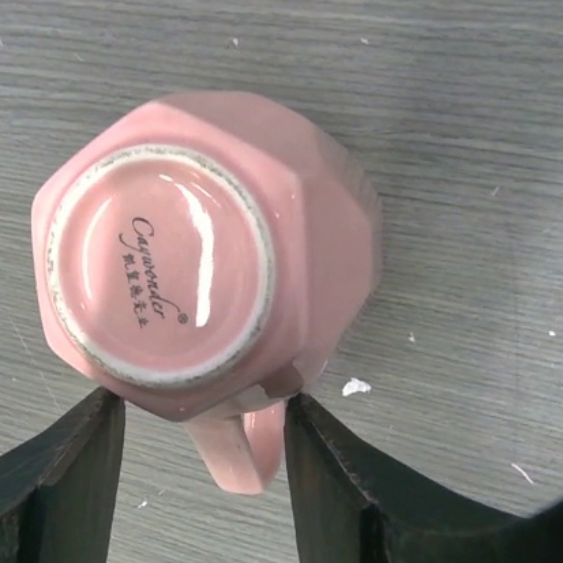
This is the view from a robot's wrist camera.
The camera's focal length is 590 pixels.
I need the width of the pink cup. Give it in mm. 65 mm
